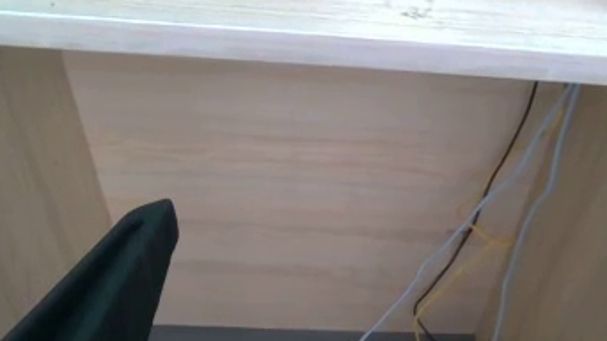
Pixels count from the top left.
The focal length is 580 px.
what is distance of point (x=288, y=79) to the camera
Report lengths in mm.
884
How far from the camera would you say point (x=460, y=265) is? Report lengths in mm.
1094
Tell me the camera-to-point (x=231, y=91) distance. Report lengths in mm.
902
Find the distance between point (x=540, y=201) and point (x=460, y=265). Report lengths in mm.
232
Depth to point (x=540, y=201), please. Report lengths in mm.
921
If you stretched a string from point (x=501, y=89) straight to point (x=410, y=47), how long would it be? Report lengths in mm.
621
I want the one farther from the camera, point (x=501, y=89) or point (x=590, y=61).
point (x=501, y=89)
